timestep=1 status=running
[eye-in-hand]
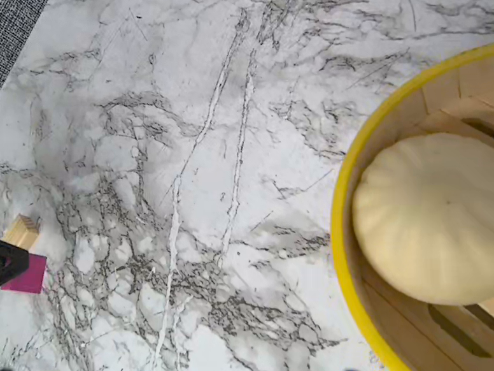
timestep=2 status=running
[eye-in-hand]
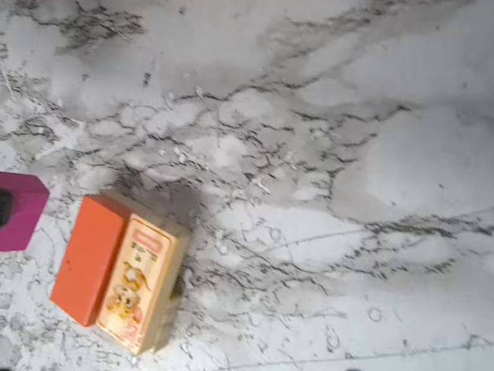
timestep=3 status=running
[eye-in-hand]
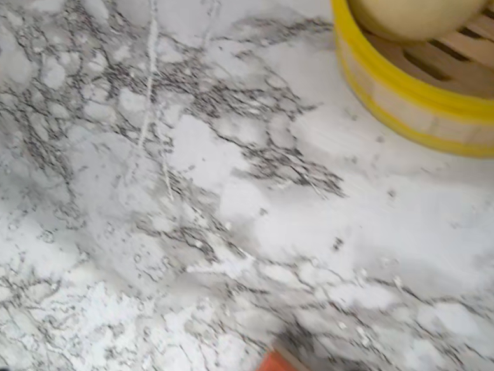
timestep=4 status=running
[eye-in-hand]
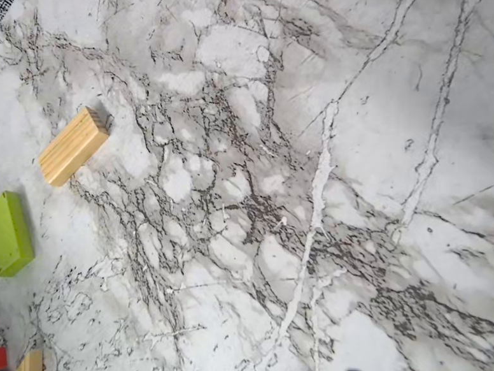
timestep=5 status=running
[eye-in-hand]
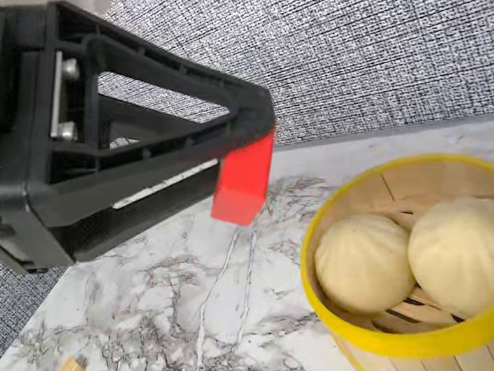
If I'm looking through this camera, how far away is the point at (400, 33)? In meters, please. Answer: 0.489
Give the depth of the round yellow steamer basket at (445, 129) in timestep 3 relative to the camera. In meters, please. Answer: 0.238
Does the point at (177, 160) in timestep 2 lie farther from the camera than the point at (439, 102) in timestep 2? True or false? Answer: True.
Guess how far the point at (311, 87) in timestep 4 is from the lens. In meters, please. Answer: 0.276
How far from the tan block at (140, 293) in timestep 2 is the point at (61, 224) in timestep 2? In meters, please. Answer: 0.090
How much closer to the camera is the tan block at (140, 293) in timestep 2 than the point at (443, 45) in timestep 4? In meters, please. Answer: 0.043
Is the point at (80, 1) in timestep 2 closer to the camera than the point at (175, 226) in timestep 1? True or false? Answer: True.
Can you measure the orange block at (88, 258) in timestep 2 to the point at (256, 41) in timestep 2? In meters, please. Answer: 0.141
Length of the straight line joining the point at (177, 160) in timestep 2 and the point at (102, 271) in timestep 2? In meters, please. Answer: 0.069
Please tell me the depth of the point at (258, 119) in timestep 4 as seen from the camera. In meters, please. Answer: 0.284
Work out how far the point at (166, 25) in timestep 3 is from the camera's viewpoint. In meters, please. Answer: 0.329
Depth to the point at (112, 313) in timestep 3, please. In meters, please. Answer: 0.301
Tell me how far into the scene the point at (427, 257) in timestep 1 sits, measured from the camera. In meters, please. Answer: 0.202
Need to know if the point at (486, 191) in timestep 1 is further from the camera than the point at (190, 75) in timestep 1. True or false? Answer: False.
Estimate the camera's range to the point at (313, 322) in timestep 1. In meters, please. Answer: 0.279
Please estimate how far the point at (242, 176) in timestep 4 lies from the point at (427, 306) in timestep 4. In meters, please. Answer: 0.120
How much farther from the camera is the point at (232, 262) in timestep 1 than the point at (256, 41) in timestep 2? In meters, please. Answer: 0.089
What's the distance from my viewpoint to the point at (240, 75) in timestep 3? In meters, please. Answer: 0.307
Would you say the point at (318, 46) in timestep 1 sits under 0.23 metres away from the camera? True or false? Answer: False.
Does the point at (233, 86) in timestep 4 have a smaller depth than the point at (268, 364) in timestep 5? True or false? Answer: True.
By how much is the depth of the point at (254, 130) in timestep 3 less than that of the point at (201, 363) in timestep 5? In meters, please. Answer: 0.132
